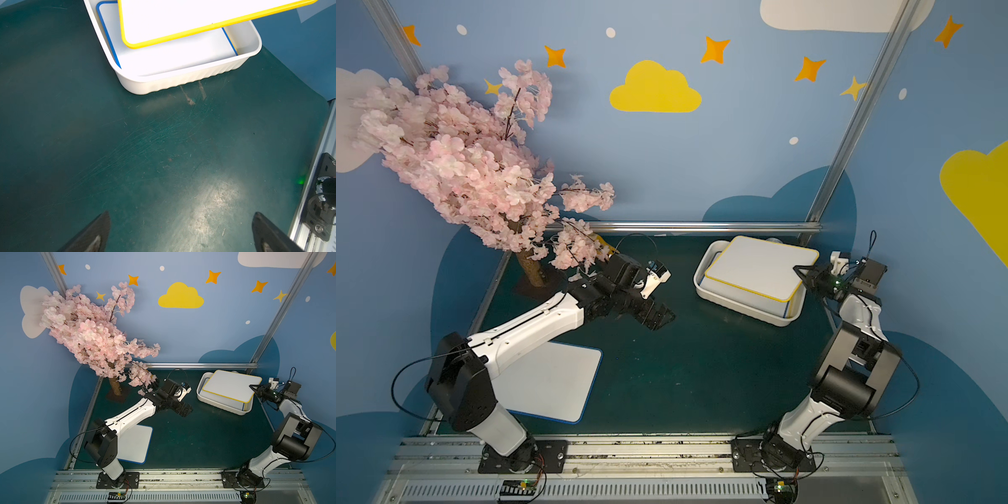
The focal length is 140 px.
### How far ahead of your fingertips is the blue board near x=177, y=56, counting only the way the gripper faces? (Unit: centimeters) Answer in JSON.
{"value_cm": 30.7}

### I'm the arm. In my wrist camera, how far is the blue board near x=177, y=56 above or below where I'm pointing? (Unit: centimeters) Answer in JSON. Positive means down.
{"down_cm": -8.3}

